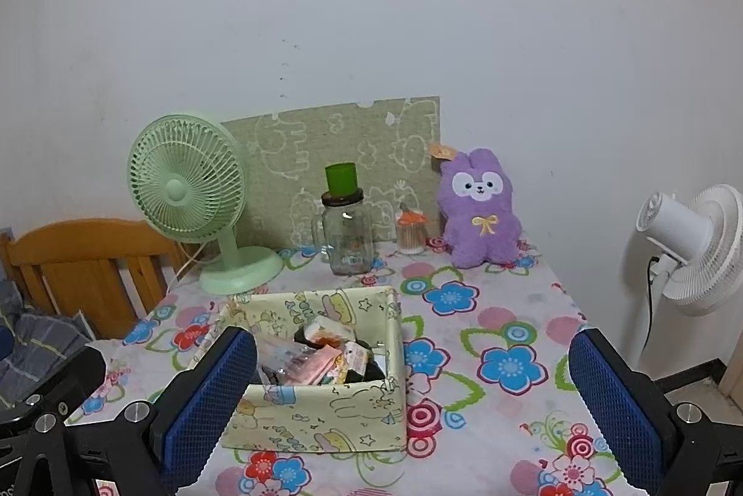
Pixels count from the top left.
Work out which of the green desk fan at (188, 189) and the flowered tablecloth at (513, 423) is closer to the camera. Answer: flowered tablecloth
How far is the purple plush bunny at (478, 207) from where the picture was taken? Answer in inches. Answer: 24.9
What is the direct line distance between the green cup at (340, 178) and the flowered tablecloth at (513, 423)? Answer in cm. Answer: 44.1
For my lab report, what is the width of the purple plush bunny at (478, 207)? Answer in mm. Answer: 122
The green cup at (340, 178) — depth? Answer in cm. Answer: 59.9
